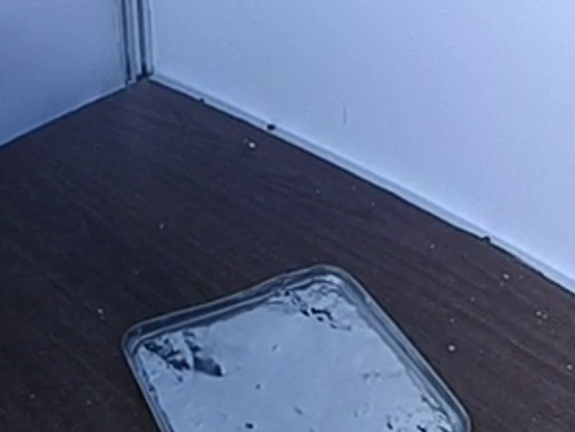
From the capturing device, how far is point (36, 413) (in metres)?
0.406

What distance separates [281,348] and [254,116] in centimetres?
36.1

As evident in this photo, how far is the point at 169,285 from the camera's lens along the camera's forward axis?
0.513 meters

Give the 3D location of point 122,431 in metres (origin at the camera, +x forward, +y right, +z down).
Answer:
(0.402, -0.105, 0.137)

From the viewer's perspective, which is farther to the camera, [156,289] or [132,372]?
[156,289]

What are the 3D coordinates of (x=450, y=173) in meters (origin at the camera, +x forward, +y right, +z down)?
(0.621, 0.154, -0.042)

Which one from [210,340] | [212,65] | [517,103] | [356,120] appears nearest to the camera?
[210,340]

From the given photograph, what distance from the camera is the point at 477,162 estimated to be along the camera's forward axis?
0.597 m

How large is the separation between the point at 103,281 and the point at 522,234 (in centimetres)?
37.5

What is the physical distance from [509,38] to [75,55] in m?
0.503

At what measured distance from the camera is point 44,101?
0.756 m

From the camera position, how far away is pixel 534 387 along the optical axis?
0.458m

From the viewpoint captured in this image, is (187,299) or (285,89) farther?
(285,89)

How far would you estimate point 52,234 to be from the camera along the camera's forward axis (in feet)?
1.819

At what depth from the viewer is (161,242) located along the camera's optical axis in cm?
55.6

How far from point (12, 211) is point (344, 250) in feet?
0.992

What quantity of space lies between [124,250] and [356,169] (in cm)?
26.2

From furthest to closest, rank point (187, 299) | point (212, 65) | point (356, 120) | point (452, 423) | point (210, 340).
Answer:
1. point (212, 65)
2. point (356, 120)
3. point (187, 299)
4. point (210, 340)
5. point (452, 423)

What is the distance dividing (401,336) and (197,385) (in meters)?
0.151

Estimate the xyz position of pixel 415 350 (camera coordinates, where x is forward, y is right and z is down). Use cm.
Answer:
(46.4, 9.2, 9.4)

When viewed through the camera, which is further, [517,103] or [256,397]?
[517,103]

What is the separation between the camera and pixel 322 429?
415 mm

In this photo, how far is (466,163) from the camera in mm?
605
